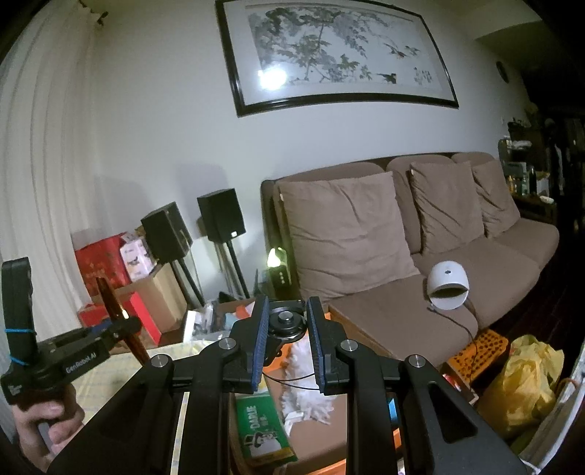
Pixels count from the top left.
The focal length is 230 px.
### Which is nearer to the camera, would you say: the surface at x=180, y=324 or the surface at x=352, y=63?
the surface at x=180, y=324

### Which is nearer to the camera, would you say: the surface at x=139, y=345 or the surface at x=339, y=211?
the surface at x=139, y=345

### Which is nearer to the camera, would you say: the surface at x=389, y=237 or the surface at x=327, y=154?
the surface at x=389, y=237

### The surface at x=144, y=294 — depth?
approximately 0.769 meters

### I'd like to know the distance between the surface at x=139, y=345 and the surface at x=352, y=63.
approximately 1.575 meters

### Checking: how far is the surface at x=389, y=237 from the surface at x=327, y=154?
approximately 0.569 meters

